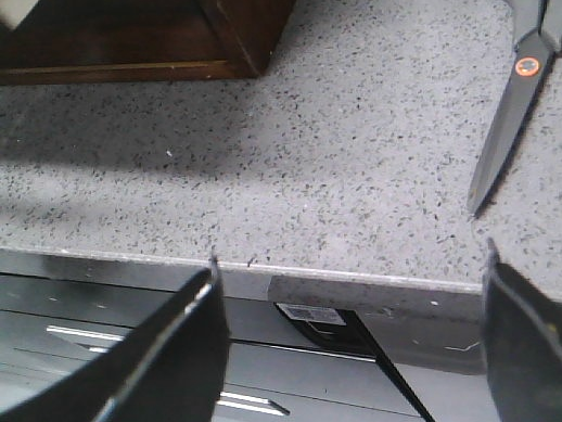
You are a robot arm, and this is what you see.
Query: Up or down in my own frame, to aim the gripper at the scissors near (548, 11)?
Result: Up
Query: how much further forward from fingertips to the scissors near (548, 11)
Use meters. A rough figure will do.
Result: Roughly 0.18m
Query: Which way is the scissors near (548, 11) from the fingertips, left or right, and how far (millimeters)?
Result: Right by 100mm
